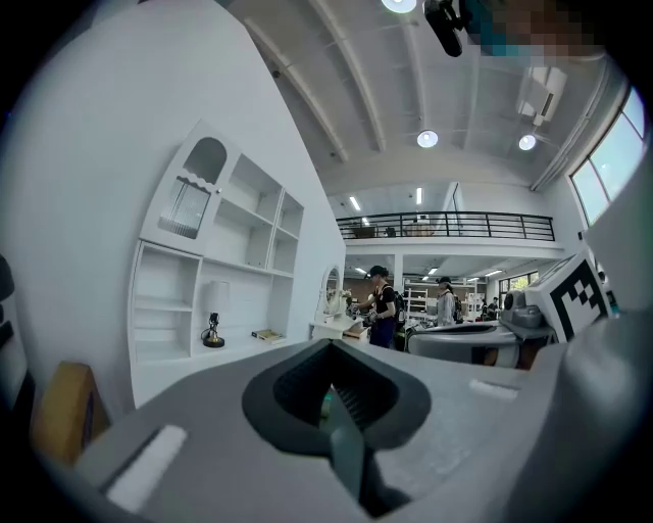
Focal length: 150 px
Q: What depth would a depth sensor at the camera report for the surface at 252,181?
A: 0.99 m
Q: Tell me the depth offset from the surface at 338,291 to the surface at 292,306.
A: -1.31 m
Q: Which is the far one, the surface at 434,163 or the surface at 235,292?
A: the surface at 434,163
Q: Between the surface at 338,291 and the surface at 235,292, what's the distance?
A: 1.74 m
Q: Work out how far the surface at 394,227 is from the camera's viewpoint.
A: 4.26 m
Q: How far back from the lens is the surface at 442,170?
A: 3.59 m
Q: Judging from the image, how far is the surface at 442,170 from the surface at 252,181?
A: 5.28 m
